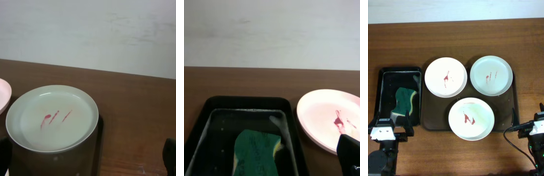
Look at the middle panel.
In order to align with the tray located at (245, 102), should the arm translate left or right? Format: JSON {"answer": "left"}
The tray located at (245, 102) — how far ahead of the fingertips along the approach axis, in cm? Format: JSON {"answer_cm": 25.5}
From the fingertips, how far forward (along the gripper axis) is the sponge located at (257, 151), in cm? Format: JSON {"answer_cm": 11.7}
